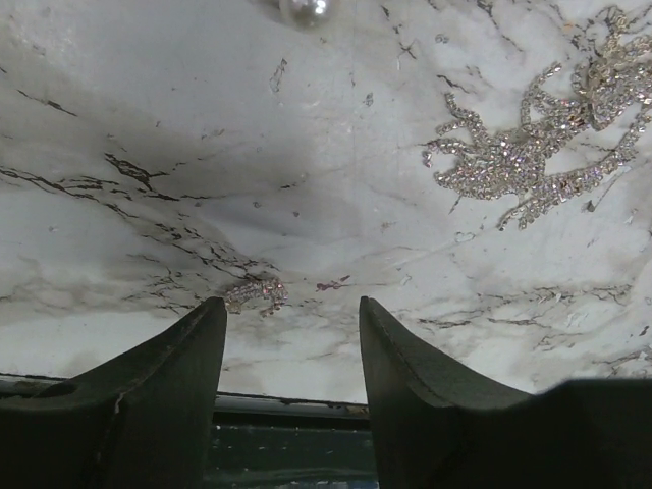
Given 98 mm, is the spot at pixel (459, 318) nearer the camera than that?

no

Distance from camera to the spot at pixel (251, 228) minus distance to the spot at pixel (379, 403): what is it? (Unit: mm)

52 mm

Let me know the depth of the spot at pixel (114, 169). (Unit: mm)

130 mm

Estimate how far from the lens the spot at pixel (91, 317) is. (Unit: mm)

161 mm

What's the spatial distance between the spot at pixel (114, 169) and the spot at pixel (429, 231)? (Unit: mm)

117 mm

Which has the larger depth value, the spot at pixel (429, 231) or the spot at pixel (364, 439)?

the spot at pixel (364, 439)

